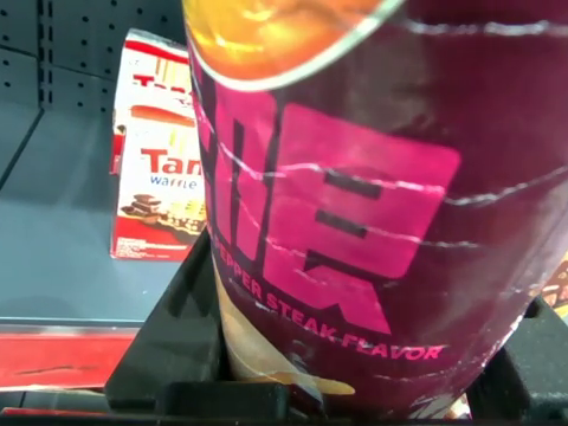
**Would you say the purple cardboard chip can located at [411, 178] or point [92, 285] is farther from the camera?**
point [92, 285]

**How far back is point [110, 202] relative to point [515, 226], as seen by the camera (centimeters)? Digits only.**
30.7

